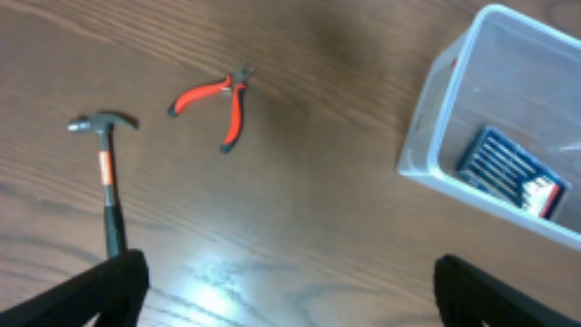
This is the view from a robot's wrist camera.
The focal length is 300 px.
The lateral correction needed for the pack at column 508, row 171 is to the right.
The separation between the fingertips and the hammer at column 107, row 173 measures 305 mm.
